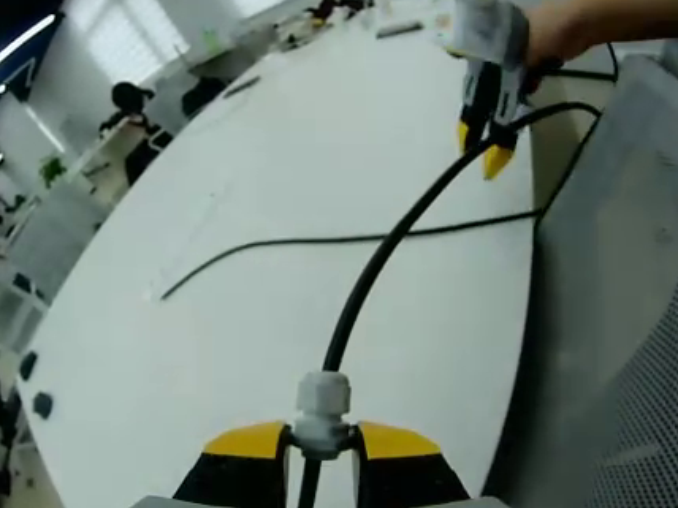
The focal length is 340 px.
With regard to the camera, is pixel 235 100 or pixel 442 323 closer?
pixel 442 323

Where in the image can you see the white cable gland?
[322,399]

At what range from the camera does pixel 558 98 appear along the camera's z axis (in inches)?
63.17

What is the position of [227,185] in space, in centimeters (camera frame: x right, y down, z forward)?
(-23.2, -14.5, 66.5)

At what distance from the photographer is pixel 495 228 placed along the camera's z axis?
0.361 metres

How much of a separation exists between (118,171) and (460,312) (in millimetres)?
4826

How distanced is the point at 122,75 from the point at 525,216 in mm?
3974

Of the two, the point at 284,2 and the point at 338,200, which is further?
the point at 284,2

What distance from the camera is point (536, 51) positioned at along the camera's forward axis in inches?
8.69

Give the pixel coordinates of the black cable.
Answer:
[373, 265]

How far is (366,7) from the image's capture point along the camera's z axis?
1.294 m

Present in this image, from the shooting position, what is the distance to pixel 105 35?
89.96 inches

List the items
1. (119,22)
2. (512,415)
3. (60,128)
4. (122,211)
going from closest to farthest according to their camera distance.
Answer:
(512,415), (122,211), (119,22), (60,128)

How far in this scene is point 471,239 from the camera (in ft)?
1.195

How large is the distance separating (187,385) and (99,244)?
0.720 m

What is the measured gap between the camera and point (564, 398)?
21.3 cm

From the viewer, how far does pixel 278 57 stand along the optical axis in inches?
51.33

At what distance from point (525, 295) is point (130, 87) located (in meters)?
2.606

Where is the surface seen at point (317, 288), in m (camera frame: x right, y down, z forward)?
(-0.026, 0.042, 0.405)
